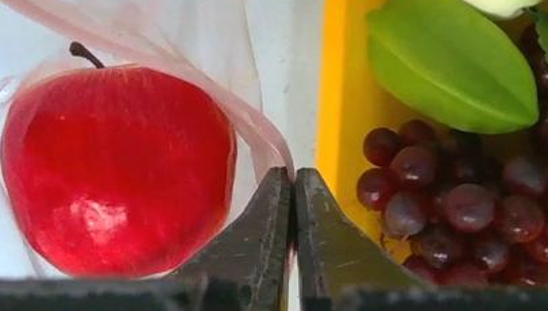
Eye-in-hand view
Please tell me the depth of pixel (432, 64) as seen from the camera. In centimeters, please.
26.4 centimeters
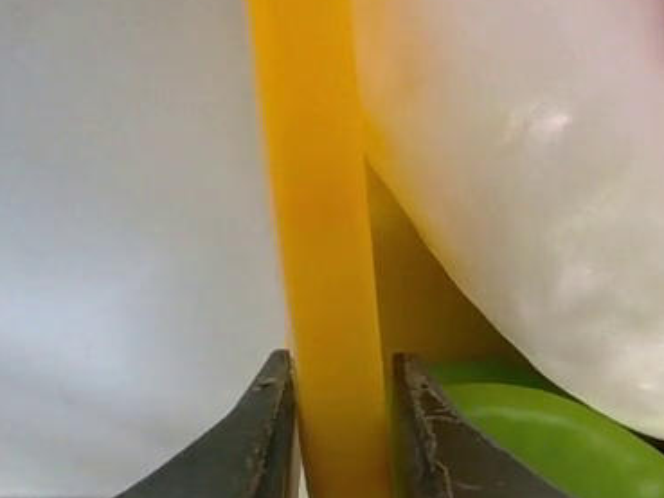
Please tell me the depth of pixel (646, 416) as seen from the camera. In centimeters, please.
13.4 centimeters
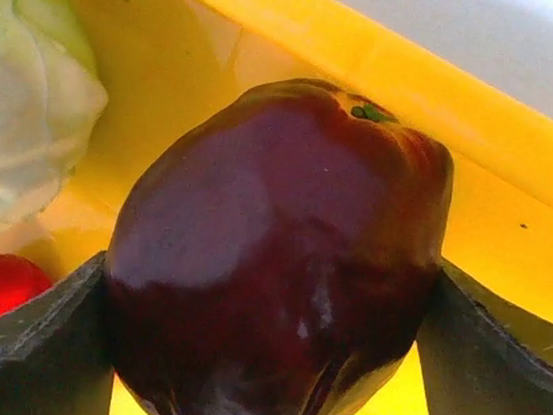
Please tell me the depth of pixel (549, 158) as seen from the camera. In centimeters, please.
8.8 centimeters
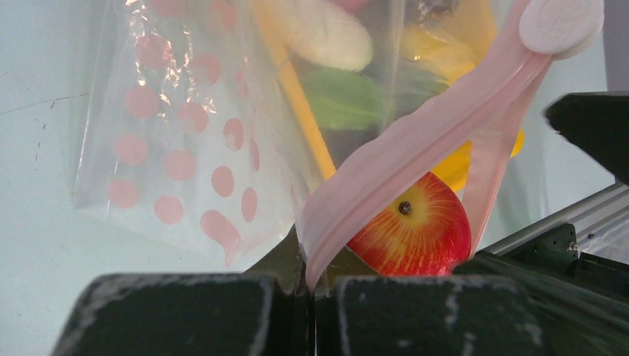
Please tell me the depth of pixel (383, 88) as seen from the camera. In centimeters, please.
32.3 centimeters
